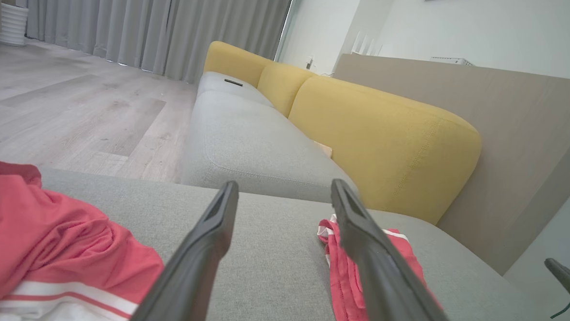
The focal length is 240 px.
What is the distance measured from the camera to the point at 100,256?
0.593 ft

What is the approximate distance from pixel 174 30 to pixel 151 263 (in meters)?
3.657

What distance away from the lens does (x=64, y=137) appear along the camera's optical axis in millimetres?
1061

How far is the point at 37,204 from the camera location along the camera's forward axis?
0.598ft

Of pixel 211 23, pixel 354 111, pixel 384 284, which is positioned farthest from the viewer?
pixel 211 23

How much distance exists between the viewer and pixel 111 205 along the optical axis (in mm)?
305

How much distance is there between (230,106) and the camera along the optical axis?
113.8cm

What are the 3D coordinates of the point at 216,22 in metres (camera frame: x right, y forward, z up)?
(-0.927, 3.202, 1.863)

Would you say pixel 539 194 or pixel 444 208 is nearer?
pixel 539 194

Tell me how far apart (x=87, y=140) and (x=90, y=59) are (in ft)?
7.480

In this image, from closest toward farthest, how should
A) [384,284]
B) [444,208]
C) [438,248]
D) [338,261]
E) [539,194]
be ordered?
[384,284], [338,261], [438,248], [539,194], [444,208]

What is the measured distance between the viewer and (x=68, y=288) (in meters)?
0.172

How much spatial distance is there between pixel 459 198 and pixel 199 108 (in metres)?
1.166

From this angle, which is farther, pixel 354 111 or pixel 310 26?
pixel 310 26

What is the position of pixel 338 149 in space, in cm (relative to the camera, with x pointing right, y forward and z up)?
(24.4, 107.9, 4.9)

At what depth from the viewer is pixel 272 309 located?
23.8 centimetres

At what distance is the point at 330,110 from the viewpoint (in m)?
1.227

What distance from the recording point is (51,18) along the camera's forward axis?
2.636m

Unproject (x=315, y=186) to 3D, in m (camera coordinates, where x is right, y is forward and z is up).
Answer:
(0.094, 0.723, -0.079)

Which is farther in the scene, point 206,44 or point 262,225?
point 206,44

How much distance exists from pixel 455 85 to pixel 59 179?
1.260 meters

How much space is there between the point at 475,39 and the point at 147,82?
2.883 meters
